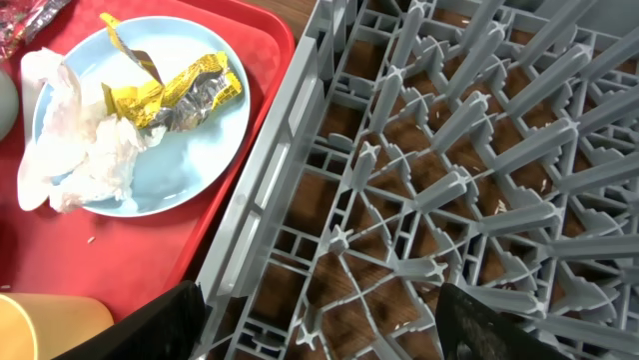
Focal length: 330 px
How far ahead along the tool axis is the light blue bowl near (181, 165) from the TCP?
=> 0.180 m
How deep is the red wrapper relative to the fingertips, in the gripper's pointing direction?
=> 0.263 m
Give me the in-plane correction for aiming the gripper at the red wrapper.
=> 0.274 m left, 0.080 m up
